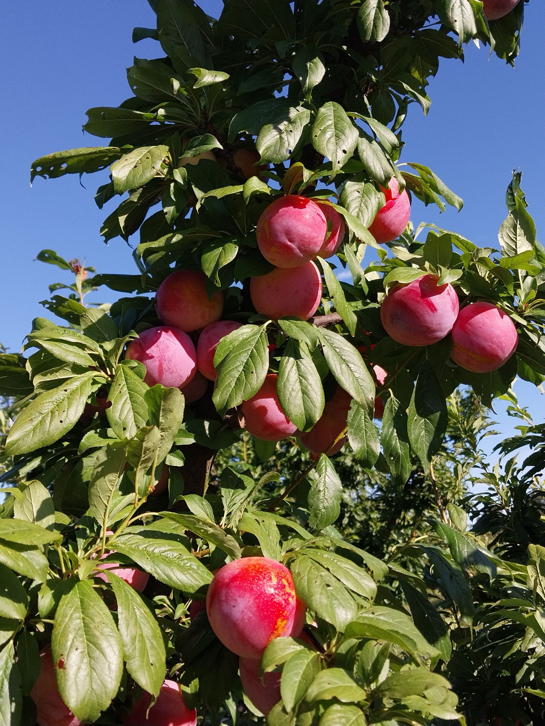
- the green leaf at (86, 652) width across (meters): 0.039
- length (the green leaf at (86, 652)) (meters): 0.078
